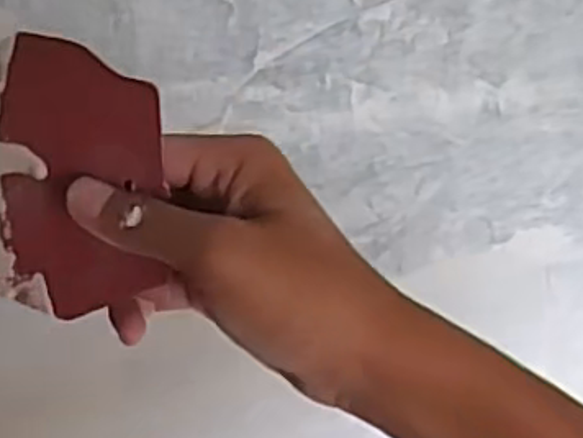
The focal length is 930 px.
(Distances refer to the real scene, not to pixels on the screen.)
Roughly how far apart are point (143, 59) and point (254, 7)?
6.6 centimetres

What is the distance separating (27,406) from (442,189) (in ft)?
1.08

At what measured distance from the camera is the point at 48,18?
47.3cm

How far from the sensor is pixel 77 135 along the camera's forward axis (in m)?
0.33

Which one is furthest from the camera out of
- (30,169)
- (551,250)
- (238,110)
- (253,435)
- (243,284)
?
(253,435)

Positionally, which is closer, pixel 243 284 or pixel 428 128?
pixel 243 284

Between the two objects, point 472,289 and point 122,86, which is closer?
point 122,86

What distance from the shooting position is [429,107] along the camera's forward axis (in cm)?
57.8

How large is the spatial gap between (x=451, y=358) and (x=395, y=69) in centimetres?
27.5

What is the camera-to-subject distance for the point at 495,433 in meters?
0.30

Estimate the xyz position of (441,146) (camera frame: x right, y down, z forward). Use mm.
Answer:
(95, -46, 602)

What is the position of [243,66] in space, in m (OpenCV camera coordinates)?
(-0.027, -0.085, 0.524)

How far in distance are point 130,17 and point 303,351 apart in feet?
0.81

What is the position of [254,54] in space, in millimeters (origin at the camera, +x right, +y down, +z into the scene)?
(-21, -91, 521)

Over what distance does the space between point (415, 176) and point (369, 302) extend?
0.31 meters

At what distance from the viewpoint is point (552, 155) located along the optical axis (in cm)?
64.2

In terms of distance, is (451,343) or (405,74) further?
(405,74)

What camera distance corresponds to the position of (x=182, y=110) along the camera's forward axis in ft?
1.73

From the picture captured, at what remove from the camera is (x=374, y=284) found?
0.32 meters

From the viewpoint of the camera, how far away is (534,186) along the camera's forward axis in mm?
652

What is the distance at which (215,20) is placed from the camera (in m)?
0.50

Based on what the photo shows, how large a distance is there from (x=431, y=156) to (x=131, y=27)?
8.54 inches

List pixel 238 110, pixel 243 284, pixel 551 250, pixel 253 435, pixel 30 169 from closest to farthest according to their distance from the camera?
pixel 243 284, pixel 30 169, pixel 238 110, pixel 551 250, pixel 253 435
